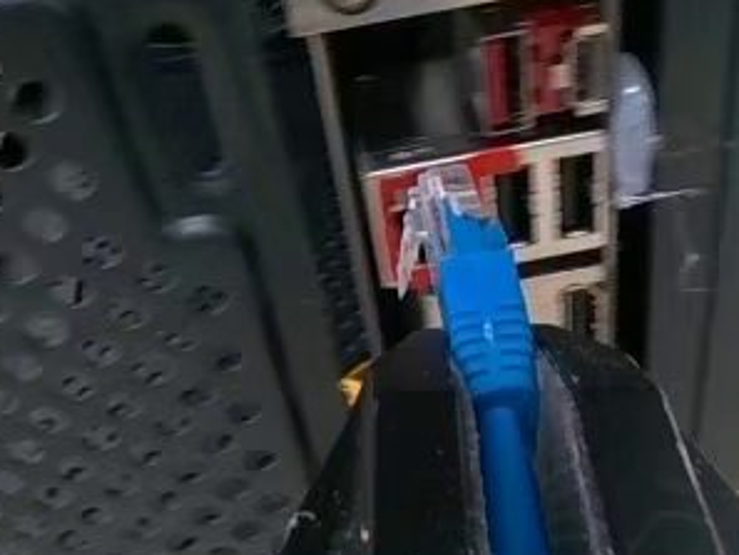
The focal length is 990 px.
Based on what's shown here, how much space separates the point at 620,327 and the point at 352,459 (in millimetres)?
90

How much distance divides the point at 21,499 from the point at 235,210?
0.195ft

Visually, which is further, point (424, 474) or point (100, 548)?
point (100, 548)

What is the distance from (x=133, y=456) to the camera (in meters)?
0.149

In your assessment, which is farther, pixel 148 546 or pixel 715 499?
pixel 148 546

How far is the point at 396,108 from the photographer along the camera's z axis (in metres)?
0.124

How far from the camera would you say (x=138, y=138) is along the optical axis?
0.380 feet

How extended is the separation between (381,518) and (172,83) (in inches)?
2.55

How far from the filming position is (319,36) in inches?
4.46

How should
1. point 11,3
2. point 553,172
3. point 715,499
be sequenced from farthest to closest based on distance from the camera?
point 553,172
point 11,3
point 715,499

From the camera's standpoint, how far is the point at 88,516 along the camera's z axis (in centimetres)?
15.5

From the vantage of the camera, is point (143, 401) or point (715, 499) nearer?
point (715, 499)

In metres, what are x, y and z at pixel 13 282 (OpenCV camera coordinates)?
(-0.045, 0.001, 0.125)

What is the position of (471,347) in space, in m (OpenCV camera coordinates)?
(0.009, 0.006, 0.090)

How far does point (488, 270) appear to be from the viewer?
105 mm

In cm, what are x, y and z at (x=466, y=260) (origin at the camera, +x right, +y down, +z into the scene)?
(1.1, -0.2, 10.7)

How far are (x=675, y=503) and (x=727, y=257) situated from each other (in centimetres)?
8.7

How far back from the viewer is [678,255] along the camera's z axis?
0.143 metres

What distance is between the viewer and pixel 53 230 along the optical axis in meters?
0.122

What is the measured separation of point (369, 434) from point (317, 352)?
71 millimetres

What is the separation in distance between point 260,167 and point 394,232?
20 mm

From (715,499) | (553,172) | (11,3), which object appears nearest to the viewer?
(715,499)

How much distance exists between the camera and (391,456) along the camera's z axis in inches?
2.74
